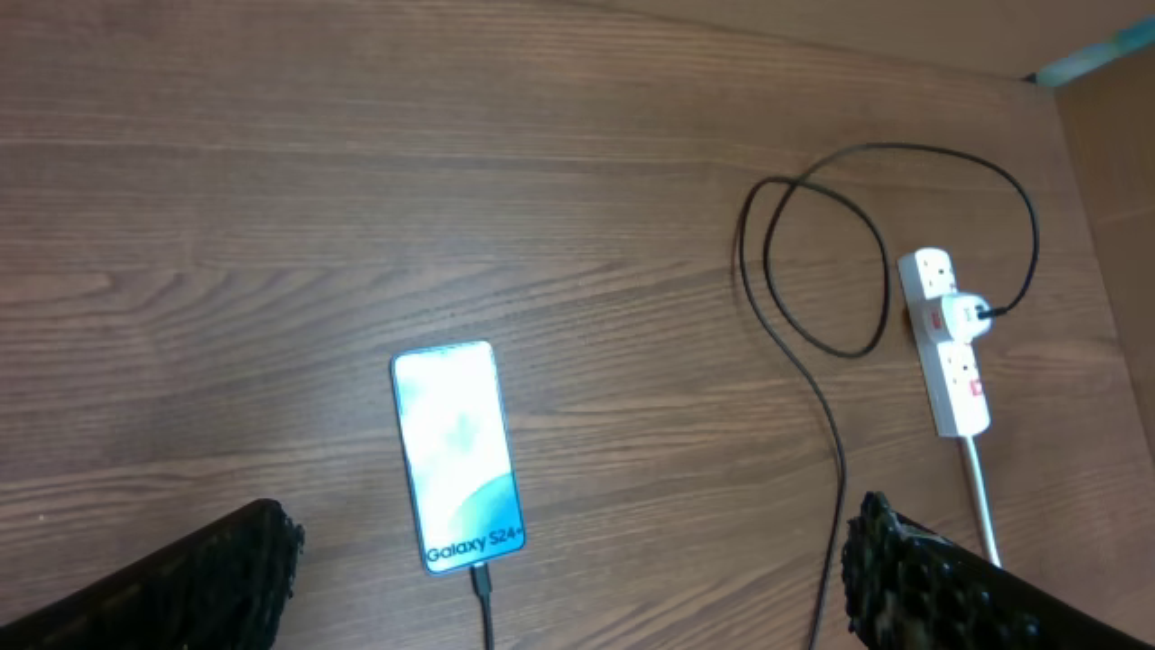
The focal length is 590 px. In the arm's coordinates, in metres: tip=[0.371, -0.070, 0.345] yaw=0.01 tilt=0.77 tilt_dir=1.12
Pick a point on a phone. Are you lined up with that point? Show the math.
Phone: pixel (452, 414)
Spot straight below the gripper: (376, 473)
Gap right in the picture ≈ 0.048 m
Gap up in the picture ≈ 0.043 m
Picture right, in the arm's axes = (cos(yaw), sin(yaw)) = (cos(0.01), sin(0.01)) = (1.000, 0.010)
Picture up, in the arm's axes = (-sin(yaw), cos(yaw)) = (-0.010, 1.000)
Move = gap right × picture right + gap up × picture up = 0.048 × (1.000, 0.010) + 0.043 × (-0.010, 1.000) = (0.048, 0.043) m
Goal = tip + move = (0.371, -0.070) + (0.048, 0.043) = (0.419, -0.027) m
Length of the move = √(0.048² + 0.043²) = 0.064 m
Lined up (within 0.02 m)? 0.064 ≥ 0.02, so no
